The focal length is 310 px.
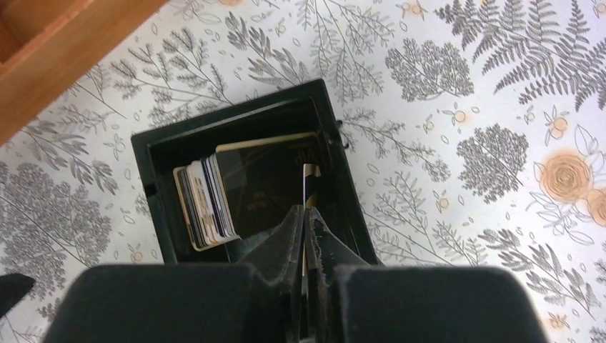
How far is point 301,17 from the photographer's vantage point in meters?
0.26

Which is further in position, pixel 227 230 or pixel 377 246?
pixel 377 246

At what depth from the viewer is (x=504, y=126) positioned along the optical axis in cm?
25.1

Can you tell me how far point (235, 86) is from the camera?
0.26m

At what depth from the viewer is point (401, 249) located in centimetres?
25.3

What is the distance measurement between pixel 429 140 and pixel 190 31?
0.720ft

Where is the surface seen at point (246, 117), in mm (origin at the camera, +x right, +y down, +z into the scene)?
(-35, -34, 181)

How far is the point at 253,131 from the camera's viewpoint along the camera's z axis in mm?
195

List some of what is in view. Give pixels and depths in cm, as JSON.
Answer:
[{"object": "dark card", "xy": [264, 188], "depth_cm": 20.4}]

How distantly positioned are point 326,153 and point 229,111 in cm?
6.2

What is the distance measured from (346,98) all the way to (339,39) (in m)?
0.05

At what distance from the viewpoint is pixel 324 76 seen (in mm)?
256

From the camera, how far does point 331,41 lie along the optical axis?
10.07 inches

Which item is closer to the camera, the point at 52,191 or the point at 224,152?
the point at 224,152

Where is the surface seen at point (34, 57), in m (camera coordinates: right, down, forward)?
(-0.194, -0.084, 0.219)

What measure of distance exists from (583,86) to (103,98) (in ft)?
1.31

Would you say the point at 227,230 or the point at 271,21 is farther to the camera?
the point at 271,21

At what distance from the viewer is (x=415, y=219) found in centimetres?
25.2
